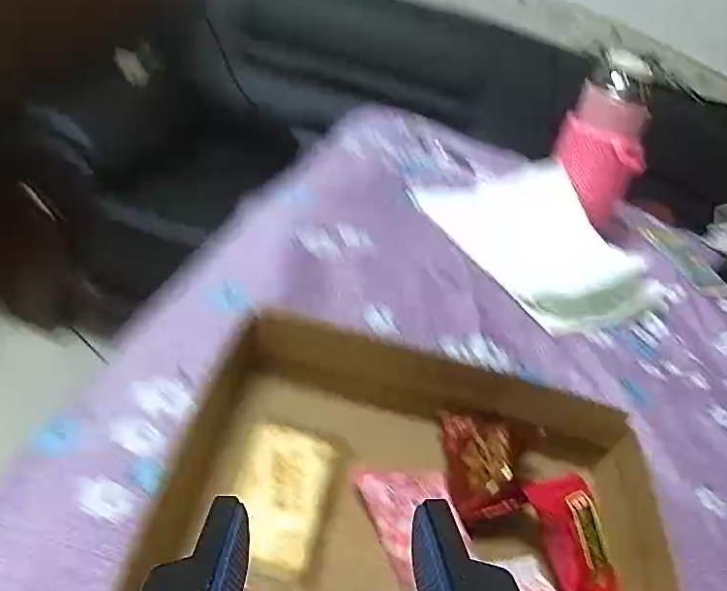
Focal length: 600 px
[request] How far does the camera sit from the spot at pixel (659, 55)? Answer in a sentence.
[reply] I'd estimate 59.1in.
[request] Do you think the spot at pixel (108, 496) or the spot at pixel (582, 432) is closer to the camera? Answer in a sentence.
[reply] The spot at pixel (108, 496) is closer.
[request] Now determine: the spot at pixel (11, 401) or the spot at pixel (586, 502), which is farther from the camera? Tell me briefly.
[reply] The spot at pixel (11, 401), I'd say.
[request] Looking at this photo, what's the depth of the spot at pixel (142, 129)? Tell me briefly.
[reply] Somewhere near 47.8in.
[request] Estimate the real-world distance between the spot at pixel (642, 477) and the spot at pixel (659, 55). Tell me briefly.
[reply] Close to 65.0in.
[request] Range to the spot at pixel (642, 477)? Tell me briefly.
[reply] 10.1in or so.
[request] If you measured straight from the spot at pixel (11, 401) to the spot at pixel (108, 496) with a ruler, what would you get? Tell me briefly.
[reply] 45.3in
